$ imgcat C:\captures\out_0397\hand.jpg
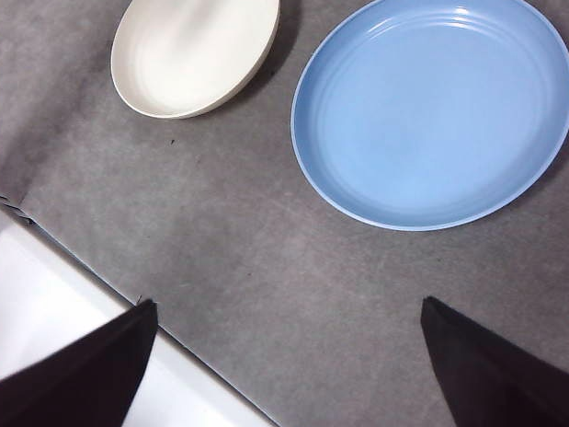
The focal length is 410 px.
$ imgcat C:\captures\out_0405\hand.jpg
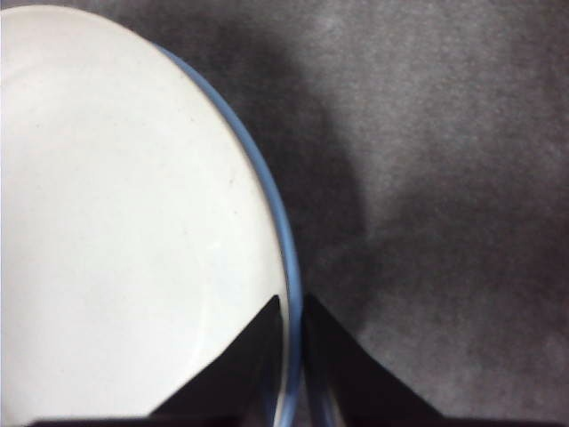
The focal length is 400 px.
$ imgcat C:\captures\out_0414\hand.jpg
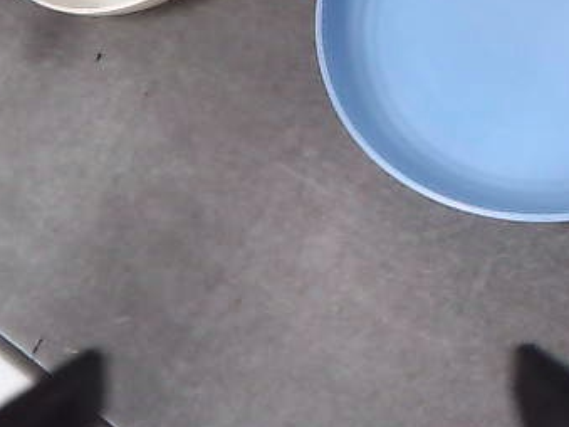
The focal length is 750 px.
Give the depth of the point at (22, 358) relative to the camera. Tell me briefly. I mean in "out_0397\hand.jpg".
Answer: Roughly 42.1 centimeters from the viewpoint.
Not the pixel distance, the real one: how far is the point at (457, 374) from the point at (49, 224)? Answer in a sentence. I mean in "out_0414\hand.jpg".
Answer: They're about 22.9 centimeters apart.
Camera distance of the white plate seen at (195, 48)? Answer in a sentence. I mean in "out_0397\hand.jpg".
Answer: It's 44.0 centimeters away.
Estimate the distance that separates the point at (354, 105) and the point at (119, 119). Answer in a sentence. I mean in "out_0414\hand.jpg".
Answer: They're about 14.0 centimeters apart.
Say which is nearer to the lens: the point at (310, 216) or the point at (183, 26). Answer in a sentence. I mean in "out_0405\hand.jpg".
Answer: The point at (310, 216) is closest.
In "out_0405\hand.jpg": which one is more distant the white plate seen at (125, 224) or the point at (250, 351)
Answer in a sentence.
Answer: The farther one is the white plate seen at (125, 224).
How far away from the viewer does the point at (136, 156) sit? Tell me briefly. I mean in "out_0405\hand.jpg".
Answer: Depth: 15.6 centimeters.
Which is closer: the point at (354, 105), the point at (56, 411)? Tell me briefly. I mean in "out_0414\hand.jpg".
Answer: Going with the point at (56, 411).
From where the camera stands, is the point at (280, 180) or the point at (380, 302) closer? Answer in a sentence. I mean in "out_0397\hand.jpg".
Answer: The point at (380, 302) is closest.
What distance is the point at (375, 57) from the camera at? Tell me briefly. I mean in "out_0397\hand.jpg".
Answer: Estimated at 35.3 centimeters.
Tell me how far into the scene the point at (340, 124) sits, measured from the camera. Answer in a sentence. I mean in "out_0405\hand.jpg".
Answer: I'd estimate 14.2 centimeters.
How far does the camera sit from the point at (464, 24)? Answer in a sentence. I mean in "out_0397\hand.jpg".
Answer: Its depth is about 33.5 centimeters.
